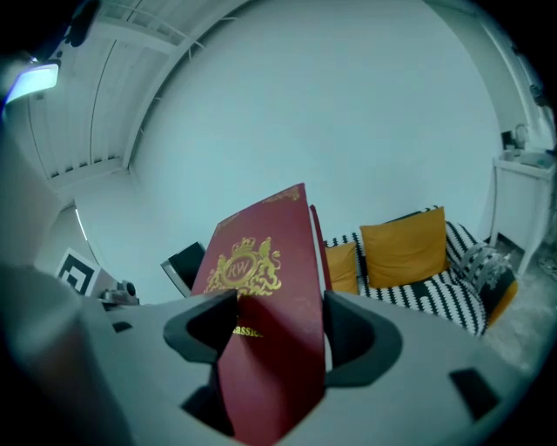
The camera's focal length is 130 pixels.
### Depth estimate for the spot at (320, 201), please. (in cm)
79.5

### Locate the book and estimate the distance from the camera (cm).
(265, 340), 8.5 cm

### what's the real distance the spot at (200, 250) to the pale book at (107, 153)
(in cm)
not found

